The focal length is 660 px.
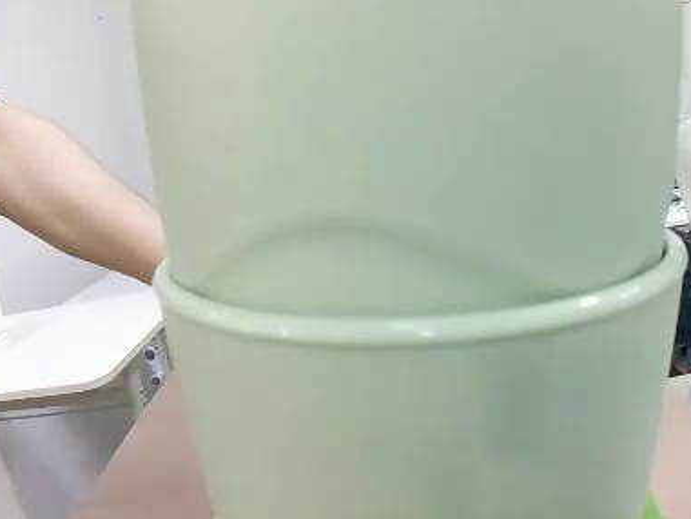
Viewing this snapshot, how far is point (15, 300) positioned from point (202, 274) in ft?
7.369

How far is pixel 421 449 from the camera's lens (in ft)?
0.240

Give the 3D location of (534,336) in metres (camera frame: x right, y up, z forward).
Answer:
(0.020, -0.008, 0.069)

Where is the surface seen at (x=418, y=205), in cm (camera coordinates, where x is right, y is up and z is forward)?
(0.7, 0.6, 6.7)

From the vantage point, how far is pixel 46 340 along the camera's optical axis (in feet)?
4.150

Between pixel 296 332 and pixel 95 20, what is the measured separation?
11.674 ft

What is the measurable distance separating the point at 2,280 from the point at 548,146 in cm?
222.4

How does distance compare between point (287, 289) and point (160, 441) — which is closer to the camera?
point (287, 289)

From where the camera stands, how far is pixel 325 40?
0.209 feet

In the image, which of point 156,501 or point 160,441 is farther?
point 160,441

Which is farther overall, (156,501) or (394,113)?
(156,501)

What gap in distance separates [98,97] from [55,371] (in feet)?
7.847

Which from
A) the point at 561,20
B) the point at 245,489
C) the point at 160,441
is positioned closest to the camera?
the point at 561,20

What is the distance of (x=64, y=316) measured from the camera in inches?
56.79

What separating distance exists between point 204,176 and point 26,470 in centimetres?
214.4

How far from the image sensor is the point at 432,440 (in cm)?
7.3

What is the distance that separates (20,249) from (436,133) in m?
2.358

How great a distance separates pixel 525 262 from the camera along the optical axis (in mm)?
69

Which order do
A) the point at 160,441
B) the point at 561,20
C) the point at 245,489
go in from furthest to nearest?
the point at 160,441
the point at 245,489
the point at 561,20

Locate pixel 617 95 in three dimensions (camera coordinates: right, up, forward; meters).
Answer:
(0.030, 0.019, 0.068)

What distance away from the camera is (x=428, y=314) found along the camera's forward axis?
0.070 m

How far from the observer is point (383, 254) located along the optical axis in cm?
6.9

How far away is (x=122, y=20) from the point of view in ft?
11.525
